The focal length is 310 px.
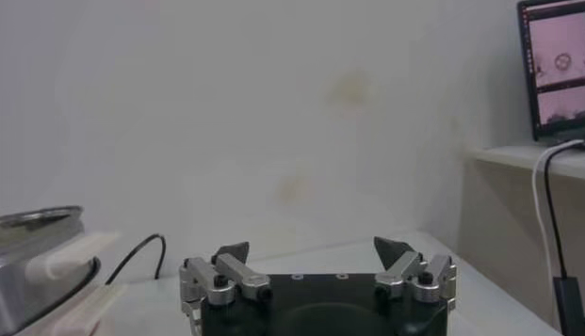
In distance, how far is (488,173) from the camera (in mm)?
657

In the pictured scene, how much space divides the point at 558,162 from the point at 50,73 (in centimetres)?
87.7

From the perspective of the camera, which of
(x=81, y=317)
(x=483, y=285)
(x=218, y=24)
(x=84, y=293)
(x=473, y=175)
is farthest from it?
(x=473, y=175)

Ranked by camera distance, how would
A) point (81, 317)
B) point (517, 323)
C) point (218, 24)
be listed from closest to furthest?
point (81, 317) < point (517, 323) < point (218, 24)

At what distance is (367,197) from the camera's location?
2.142 ft

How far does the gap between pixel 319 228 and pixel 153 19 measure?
1.722 ft

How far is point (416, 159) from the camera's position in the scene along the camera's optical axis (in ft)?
2.122

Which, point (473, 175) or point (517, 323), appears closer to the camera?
point (517, 323)

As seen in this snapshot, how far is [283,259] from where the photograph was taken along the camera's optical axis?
644 mm

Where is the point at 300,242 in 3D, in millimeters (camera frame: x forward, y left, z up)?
(659, -16, -158)

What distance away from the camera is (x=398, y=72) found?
622 mm

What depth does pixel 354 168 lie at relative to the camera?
644 millimetres

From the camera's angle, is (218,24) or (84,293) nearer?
(84,293)

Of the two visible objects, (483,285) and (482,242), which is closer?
(483,285)

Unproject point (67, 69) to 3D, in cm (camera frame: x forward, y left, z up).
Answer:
(60.3, 43.2, 19.0)

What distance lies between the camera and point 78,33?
59.5 centimetres

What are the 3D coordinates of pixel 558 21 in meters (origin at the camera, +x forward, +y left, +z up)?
(0.547, -0.475, 0.262)

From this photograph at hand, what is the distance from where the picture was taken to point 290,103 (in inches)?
24.50

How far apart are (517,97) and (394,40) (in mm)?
291

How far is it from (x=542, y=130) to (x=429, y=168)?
20.5 centimetres

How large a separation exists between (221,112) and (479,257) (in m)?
0.641

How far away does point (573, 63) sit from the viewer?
21.75 inches

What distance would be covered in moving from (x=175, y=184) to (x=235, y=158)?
0.441ft
